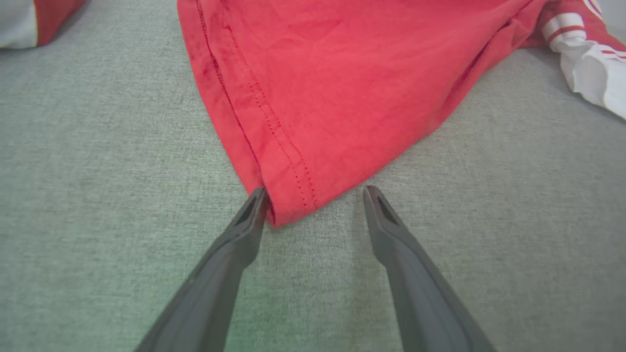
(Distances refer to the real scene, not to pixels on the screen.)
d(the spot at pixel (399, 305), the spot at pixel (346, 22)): 164mm
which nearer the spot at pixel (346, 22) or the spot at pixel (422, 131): The spot at pixel (422, 131)
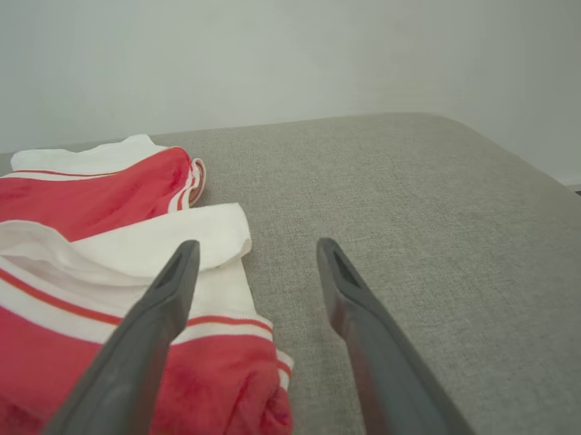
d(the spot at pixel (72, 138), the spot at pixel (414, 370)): 601mm
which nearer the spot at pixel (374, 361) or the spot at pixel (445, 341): The spot at pixel (374, 361)
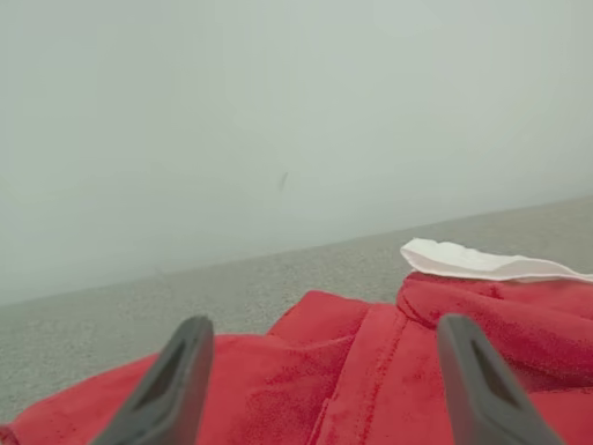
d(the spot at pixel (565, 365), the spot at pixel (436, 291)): 65mm
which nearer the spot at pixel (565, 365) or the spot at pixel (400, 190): The spot at pixel (565, 365)
